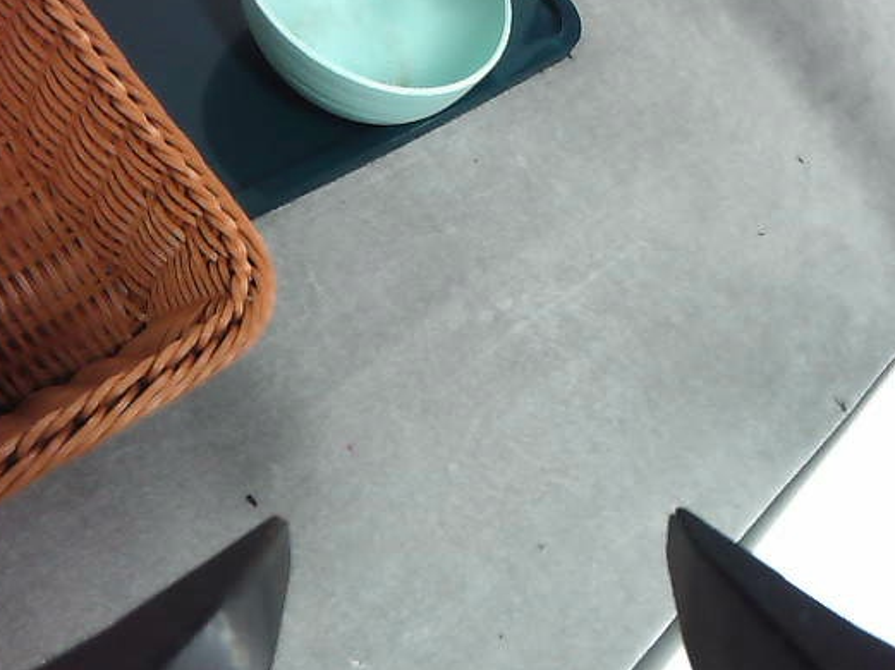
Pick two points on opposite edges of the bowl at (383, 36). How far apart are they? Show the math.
True span ≈ 11.3 cm
Opposite edges: (251, 30), (509, 30)
Apparent span = 509 − 251 = 258 px
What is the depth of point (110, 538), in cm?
27.3
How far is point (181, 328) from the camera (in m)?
0.257
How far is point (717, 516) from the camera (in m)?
0.378
